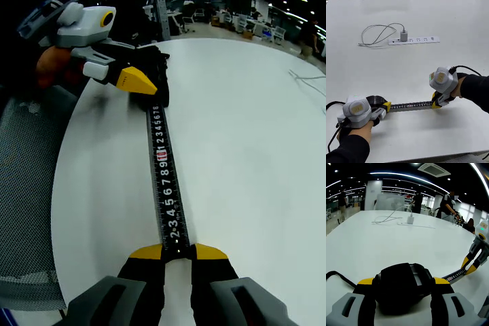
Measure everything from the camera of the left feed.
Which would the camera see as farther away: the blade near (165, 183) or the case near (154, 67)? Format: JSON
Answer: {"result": "case"}
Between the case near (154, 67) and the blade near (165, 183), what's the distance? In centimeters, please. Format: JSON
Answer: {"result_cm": 15.4}
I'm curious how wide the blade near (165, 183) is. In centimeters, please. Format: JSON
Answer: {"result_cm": 2.1}
